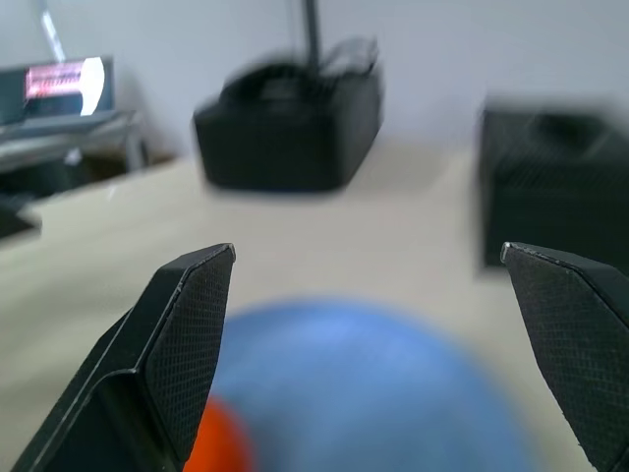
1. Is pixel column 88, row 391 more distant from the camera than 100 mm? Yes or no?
no
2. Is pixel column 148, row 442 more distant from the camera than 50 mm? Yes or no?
yes
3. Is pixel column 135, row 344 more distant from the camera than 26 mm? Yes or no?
yes
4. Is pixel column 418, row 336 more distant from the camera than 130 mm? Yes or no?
yes
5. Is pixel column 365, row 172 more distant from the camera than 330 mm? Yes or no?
yes
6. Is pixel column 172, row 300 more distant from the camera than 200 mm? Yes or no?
no
